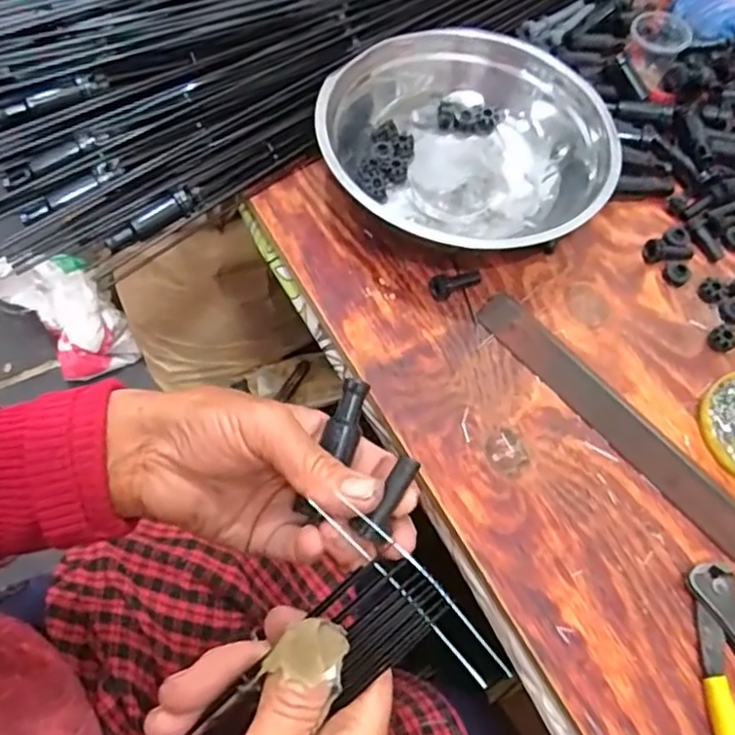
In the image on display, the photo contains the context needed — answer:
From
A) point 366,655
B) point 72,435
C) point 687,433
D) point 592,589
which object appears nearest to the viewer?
point 366,655

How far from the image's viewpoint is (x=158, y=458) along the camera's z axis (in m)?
0.287

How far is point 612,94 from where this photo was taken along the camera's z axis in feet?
1.906

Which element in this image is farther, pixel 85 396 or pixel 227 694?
pixel 85 396

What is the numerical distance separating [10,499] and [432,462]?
23.7 cm

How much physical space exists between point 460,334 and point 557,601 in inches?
7.34

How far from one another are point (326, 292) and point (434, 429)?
12.9 centimetres

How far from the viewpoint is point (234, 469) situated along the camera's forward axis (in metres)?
0.285

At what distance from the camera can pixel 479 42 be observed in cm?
53.2

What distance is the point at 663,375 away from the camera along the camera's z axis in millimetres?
462

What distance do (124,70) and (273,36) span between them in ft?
0.390

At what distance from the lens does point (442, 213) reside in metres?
0.513

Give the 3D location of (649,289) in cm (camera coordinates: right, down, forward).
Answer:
(21.9, -6.1, 49.8)

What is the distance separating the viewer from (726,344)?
0.469 m

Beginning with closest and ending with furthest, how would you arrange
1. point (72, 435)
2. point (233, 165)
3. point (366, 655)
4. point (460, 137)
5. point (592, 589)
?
1. point (366, 655)
2. point (72, 435)
3. point (592, 589)
4. point (233, 165)
5. point (460, 137)

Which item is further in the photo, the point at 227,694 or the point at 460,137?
the point at 460,137

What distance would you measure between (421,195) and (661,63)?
288 millimetres

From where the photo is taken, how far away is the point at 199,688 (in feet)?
0.819

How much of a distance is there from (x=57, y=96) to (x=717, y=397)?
0.508 meters

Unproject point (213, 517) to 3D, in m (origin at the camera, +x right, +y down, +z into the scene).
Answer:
(-0.072, 0.070, 0.299)

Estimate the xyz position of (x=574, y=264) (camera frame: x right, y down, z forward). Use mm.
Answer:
(161, -80, 501)

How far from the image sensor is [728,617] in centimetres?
37.6
